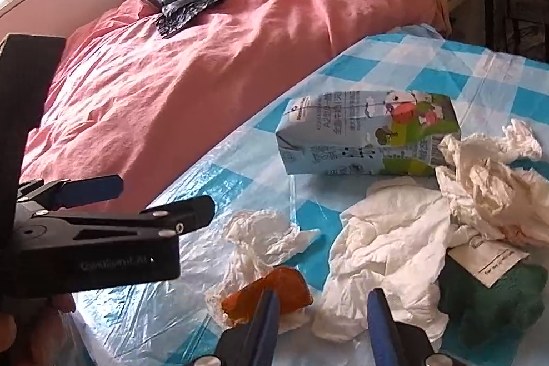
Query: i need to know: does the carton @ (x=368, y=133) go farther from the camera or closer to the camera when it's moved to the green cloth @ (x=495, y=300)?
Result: closer
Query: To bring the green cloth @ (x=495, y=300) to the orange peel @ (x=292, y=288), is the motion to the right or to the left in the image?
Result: left
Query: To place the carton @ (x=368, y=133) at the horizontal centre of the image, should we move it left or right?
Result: left
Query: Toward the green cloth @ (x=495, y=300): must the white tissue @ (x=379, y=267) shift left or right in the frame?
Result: right
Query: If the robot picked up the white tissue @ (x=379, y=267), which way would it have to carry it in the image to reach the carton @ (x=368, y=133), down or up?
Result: up
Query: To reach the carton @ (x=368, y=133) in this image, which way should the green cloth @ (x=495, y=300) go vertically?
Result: up
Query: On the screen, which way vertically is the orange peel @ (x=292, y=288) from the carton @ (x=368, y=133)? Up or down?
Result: down
